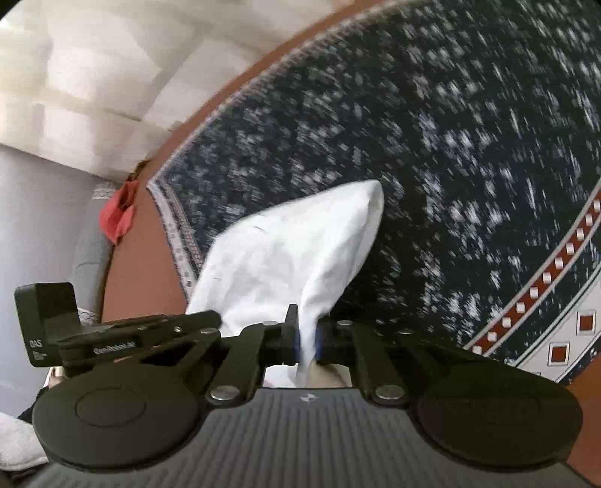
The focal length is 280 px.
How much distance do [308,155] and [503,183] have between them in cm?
17.2

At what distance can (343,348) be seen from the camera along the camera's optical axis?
0.090m

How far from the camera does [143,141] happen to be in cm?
77.2

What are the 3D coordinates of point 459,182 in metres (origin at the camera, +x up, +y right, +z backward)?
(0.040, 0.092, -0.150)

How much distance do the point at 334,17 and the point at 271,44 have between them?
15.5 cm

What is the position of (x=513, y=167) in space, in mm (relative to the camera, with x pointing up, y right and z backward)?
(47, 120, -127)

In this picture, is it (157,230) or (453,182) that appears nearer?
(453,182)

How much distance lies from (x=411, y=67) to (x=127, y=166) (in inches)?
42.64

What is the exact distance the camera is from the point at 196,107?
63.0 centimetres

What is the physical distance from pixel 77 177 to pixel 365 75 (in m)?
1.213

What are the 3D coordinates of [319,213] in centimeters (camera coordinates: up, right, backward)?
(2.0, 0.7, -16.3)

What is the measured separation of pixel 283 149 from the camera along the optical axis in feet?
0.928

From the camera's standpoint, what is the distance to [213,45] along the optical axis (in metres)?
0.434

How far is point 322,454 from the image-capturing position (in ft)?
0.131

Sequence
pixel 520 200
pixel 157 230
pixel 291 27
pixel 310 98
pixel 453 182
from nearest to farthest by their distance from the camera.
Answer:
pixel 520 200 → pixel 453 182 → pixel 310 98 → pixel 291 27 → pixel 157 230

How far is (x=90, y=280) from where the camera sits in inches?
32.43

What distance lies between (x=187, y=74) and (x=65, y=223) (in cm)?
81.5

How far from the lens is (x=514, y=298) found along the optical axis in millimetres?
113

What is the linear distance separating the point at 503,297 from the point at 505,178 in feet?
0.223

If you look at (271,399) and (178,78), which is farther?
(178,78)

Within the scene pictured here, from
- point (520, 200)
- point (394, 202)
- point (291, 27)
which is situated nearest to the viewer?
point (520, 200)

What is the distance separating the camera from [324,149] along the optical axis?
24.1cm

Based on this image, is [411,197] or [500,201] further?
[411,197]
